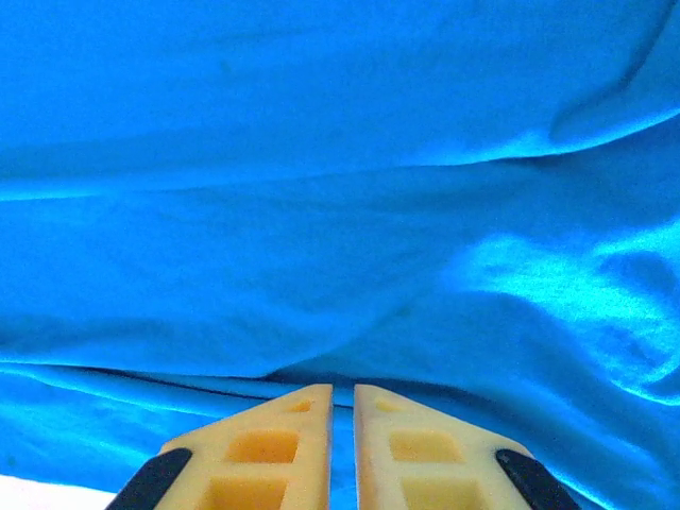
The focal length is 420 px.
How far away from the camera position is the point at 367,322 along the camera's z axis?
0.593ft

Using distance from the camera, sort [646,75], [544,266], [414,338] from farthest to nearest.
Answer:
[414,338], [544,266], [646,75]

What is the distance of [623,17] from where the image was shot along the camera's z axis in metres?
0.124

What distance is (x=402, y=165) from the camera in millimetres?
156

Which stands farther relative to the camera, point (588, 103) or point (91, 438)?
point (91, 438)

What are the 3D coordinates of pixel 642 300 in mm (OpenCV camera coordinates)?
(107, 16, 145)

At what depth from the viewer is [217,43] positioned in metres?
0.164

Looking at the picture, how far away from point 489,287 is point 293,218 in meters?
0.083

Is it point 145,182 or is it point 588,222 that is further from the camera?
point 145,182

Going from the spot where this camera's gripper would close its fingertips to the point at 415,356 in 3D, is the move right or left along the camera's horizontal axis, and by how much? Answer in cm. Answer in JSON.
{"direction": "right", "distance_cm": 3.2}

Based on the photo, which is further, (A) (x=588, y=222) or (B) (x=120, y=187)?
(B) (x=120, y=187)

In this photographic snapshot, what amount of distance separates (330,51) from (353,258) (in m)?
0.079

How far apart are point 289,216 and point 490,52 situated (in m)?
0.096

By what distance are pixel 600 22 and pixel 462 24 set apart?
0.041m

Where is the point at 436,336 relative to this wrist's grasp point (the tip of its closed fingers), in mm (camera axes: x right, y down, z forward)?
(39, 0, 79)

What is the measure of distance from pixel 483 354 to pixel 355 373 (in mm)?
57

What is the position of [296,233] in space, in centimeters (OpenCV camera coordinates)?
(-1.8, -0.9, 17.9)

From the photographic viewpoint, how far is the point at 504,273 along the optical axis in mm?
156

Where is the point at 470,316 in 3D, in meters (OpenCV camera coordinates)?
(0.053, 0.024, 0.166)

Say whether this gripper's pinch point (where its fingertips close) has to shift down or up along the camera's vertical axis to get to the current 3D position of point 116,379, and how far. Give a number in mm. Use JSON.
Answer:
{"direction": "down", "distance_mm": 35}

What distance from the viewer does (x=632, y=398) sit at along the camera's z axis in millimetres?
159

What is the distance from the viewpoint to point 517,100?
0.137 meters

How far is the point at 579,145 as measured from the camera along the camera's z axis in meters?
0.134

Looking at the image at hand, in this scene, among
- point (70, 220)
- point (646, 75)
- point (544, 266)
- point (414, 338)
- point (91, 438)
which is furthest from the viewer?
point (91, 438)

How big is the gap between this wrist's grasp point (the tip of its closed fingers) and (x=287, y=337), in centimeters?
10.4

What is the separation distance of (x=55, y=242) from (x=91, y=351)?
6.4 centimetres

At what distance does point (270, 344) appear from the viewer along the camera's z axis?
199mm
